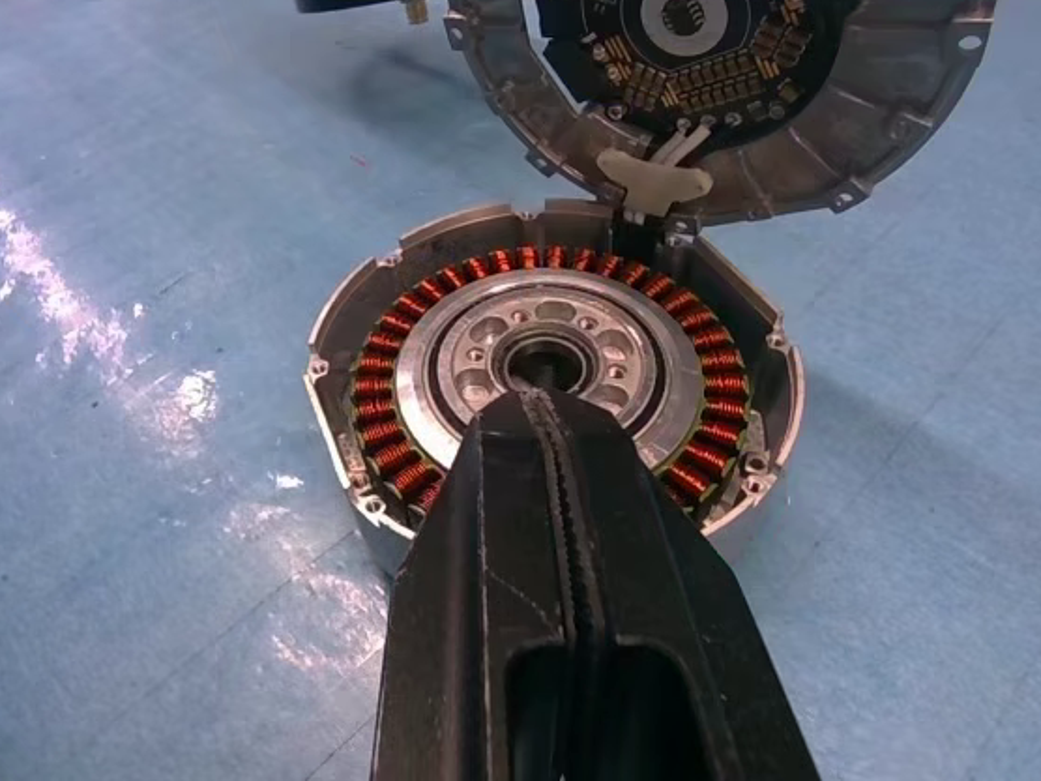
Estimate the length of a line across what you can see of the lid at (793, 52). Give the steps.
True span ~ 9.5 cm
Edges: (463, 52), (983, 52)
Span in the image = 983 - 463 = 520 px
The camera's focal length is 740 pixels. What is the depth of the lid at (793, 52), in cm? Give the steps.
Distance from the camera = focal length * true span / span in the image = 740 * 9.5 / 520 = 13.5 cm
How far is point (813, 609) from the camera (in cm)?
14.9
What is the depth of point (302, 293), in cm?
22.2
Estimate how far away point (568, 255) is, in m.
0.187
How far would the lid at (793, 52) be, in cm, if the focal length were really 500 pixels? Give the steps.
Distance from the camera = focal length * true span / span in the image = 500 * 9.5 / 520 = 9.1 cm
